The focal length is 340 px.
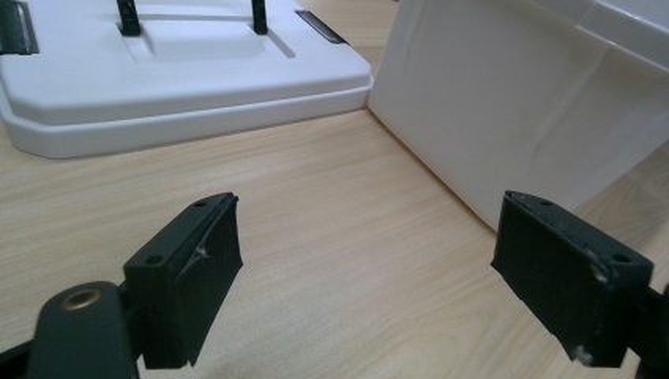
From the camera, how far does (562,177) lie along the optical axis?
0.616ft

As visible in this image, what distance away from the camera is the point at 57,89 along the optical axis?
0.609 ft

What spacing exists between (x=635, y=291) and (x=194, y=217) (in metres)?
0.09

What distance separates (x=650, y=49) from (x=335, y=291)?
0.18 metres

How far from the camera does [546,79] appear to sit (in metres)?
0.18

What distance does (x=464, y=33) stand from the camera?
0.21 m

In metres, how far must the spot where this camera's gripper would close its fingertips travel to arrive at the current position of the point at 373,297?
0.08

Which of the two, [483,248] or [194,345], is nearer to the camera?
[194,345]

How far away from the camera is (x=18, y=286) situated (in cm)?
14.1

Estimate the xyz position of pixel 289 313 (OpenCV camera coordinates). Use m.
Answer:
(-0.021, 0.058, 0.162)

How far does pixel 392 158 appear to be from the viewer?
26.3 cm

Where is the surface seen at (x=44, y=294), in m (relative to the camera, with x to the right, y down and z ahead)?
(-0.121, 0.044, 0.142)

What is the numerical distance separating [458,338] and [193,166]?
7.02 inches

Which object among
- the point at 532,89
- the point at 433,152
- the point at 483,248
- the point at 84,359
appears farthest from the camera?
the point at 433,152

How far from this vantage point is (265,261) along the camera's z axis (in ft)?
0.58

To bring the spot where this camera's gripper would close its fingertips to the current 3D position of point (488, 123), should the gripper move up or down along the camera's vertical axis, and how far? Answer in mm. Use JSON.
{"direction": "up", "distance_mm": 48}

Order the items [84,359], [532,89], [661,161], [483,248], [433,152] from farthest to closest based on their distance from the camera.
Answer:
[661,161], [433,152], [483,248], [532,89], [84,359]

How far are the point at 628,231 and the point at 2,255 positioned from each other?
393mm

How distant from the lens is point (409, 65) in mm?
248

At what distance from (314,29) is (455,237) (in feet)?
0.76

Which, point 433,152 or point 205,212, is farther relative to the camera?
point 433,152

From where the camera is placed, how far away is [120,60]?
21.8 centimetres

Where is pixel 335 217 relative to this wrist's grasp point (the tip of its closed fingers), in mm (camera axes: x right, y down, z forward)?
(-9, 9, 96)

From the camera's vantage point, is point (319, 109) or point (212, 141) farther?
point (319, 109)

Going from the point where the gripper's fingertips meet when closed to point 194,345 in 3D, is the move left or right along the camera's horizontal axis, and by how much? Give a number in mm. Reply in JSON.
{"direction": "left", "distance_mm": 39}

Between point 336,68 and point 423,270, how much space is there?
0.565 ft

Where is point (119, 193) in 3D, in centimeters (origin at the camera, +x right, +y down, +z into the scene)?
(-11.6, 0.2, 18.3)
